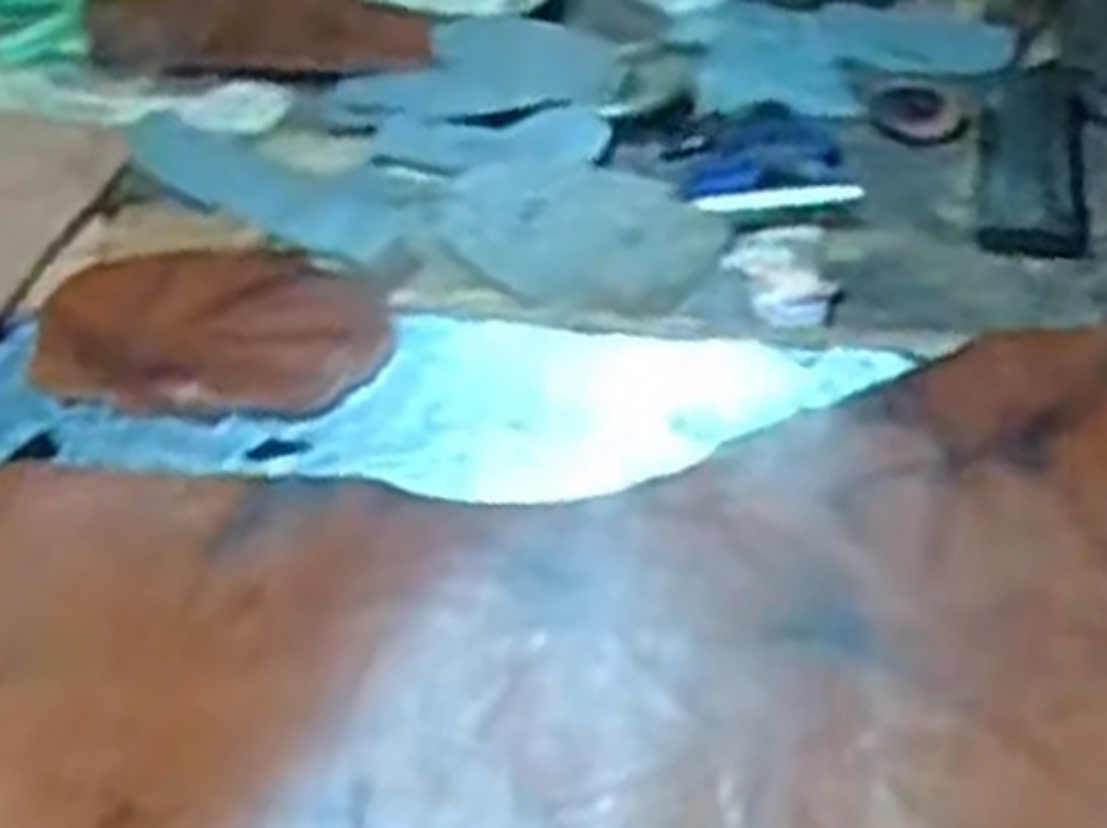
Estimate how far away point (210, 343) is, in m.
0.820
